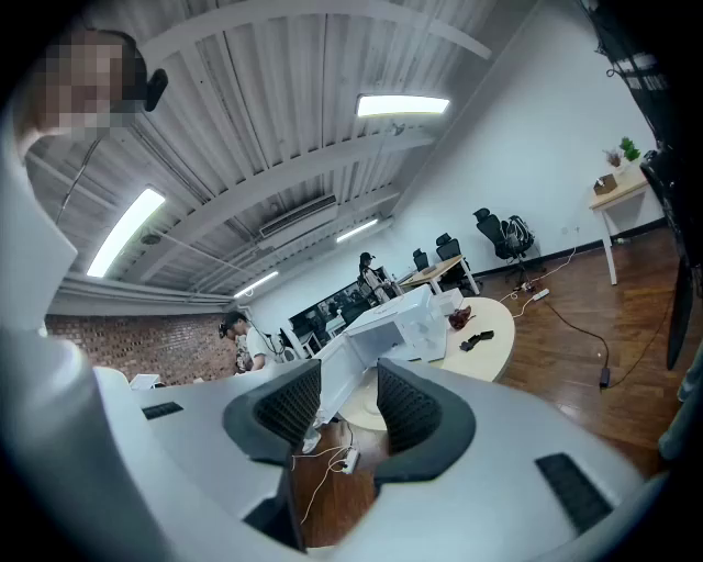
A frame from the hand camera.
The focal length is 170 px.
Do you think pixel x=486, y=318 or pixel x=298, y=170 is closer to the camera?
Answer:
Pixel x=486, y=318.
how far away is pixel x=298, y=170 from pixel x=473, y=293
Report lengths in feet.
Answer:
Approximately 10.9 ft.
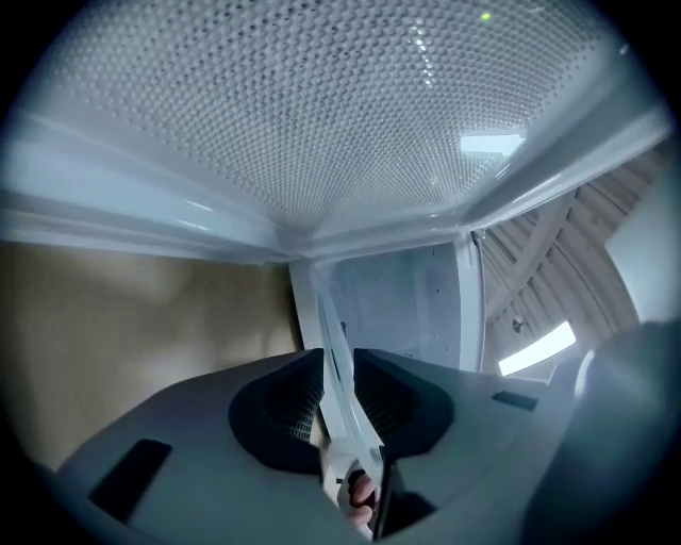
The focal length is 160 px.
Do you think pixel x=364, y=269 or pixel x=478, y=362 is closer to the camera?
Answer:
Pixel x=478, y=362.
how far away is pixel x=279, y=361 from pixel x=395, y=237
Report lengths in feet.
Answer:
Approximately 0.4 ft.
